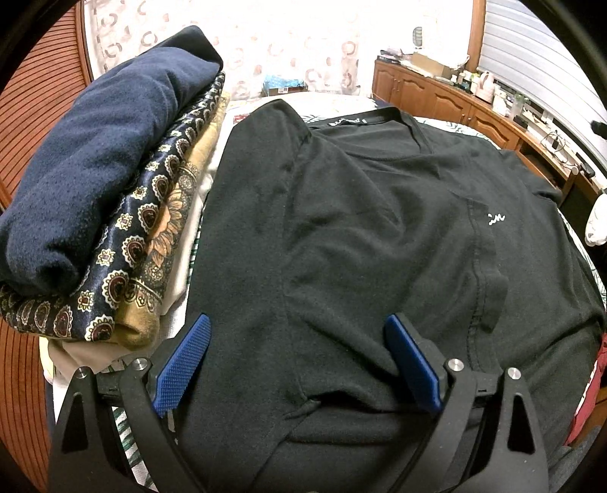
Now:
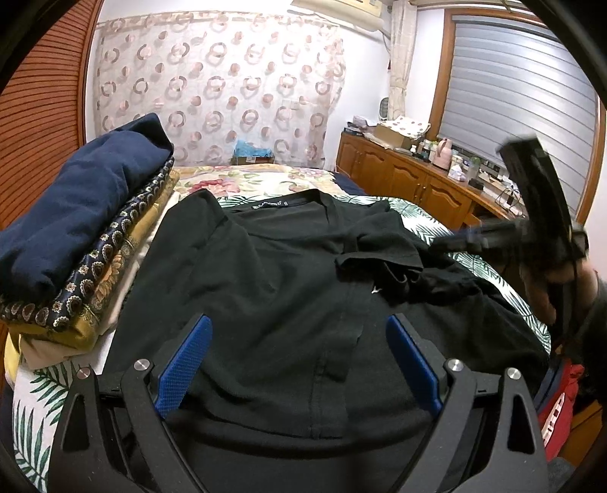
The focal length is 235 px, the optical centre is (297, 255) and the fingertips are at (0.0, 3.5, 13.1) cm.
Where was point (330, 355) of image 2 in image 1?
[486, 302]
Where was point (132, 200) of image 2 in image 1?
[184, 117]
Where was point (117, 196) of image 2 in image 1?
[165, 109]
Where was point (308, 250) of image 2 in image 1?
[415, 173]
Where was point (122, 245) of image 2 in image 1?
[180, 175]
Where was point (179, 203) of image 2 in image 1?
[245, 119]
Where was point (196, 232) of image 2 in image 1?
[281, 150]
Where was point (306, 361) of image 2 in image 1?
[462, 311]
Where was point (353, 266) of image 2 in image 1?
[466, 194]
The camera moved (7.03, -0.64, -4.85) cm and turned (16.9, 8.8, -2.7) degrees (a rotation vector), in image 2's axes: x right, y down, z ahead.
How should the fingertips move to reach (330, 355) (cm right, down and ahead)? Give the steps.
In image 1: (486, 302)
Lens distortion: too large to triangulate
Depth: about 16.3 cm
Right of the camera: about 2.5 cm
Down from the camera: about 7.5 cm
From the fingertips = (right, down, depth) - fingertips = (2.5, 7.5, 16.3) - (0.0, 3.5, 13.1) = (2.5, 4.0, 3.2) cm
Would the fingertips close on that exact spot? no
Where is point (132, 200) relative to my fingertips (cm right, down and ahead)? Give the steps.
In image 1: (184, 117)
Lens distortion: too large to triangulate
Depth: about 19.9 cm
Right of the camera: about -17.4 cm
Down from the camera: about -5.9 cm
From the fingertips = (right, down, depth) - fingertips = (-17.4, -5.9, 19.9) - (0.0, 3.5, 13.1) = (-17.4, -9.4, 6.8) cm
Would the fingertips close on that exact spot? no
